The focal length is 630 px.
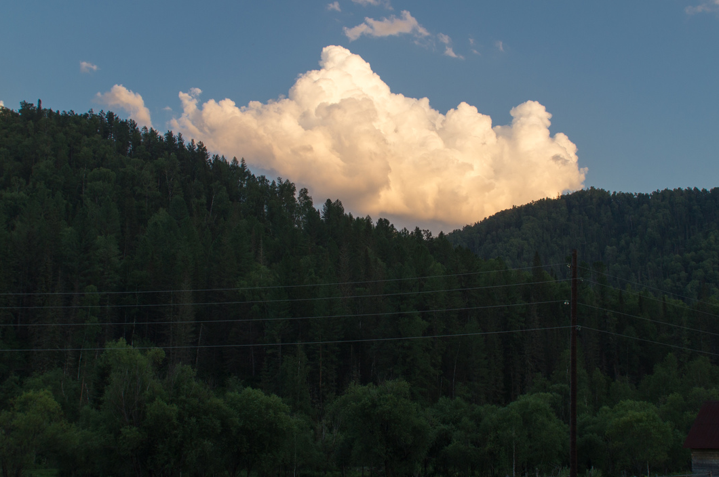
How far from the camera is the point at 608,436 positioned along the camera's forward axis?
7068 cm

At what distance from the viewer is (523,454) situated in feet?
231

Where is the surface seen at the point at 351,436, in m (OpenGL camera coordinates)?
(-0.78, -22.70, -72.82)

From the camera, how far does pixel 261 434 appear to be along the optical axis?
232 ft

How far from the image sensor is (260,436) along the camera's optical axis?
7079 cm

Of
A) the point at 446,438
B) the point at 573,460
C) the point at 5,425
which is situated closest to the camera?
the point at 573,460

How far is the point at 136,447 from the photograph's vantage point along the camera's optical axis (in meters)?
65.3

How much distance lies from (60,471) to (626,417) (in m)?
63.9

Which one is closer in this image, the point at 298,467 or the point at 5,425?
the point at 5,425

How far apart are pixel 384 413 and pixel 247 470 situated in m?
19.1

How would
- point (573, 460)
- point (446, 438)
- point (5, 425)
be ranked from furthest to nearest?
point (446, 438) > point (5, 425) > point (573, 460)

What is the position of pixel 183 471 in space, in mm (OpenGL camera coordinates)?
(-19952, -26796, -73973)

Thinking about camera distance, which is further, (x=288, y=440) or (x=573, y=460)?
(x=288, y=440)

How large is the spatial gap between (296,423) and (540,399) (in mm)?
29218

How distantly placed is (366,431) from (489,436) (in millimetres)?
14024

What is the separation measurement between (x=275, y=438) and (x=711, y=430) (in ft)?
144

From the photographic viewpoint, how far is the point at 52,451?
6894cm

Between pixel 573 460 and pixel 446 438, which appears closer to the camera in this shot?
pixel 573 460

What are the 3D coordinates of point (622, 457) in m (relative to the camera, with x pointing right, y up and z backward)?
(29.63, -24.83, -70.09)

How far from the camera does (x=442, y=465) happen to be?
76247 mm

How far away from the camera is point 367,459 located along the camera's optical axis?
71.6m

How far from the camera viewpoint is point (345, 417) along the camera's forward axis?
75.5 m

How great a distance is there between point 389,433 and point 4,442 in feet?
122
